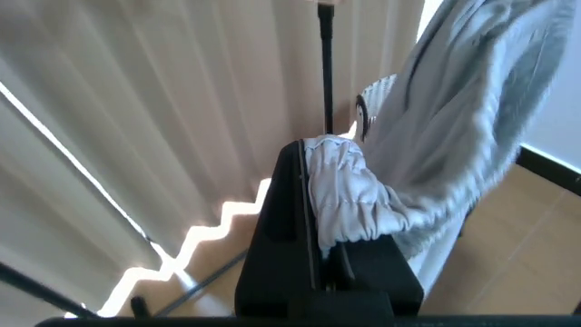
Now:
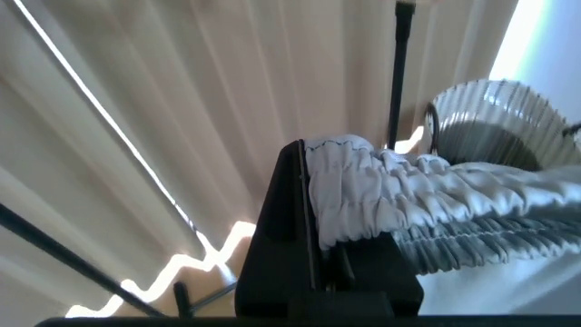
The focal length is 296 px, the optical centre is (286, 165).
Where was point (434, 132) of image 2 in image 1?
[364, 121]
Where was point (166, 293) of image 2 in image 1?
[123, 311]
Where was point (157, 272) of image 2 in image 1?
[110, 288]
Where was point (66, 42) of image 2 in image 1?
out of view
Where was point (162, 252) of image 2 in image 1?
[114, 266]
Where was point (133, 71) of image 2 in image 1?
[69, 80]
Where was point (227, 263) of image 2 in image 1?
[186, 270]
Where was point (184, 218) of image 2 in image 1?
[136, 228]
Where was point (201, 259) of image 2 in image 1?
[158, 269]
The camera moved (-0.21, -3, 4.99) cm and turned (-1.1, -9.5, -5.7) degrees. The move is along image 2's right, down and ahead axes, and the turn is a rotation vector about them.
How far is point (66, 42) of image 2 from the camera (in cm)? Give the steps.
In image 1: out of view, so can't triangulate
Depth by eye ≈ 55.4 cm
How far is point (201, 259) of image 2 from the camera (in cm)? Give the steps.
In image 1: (158, 269)
Lens distortion: small
With the camera's turn undone = (158, 269) rotated by (1.1, 9.5, 5.7) degrees = (205, 247)
Parallax in y = 247 − 259 = -12 px
Pixels from centre = 247 − 165 = 82 px
Depth = (focal length × move down − pixels from centre × move ahead) / parallax = (296 × (-3) − 82 × 4.99) / (-12) = (-888 − 409.18) / (-12) = -1297.18 / (-12) = 108.1 cm
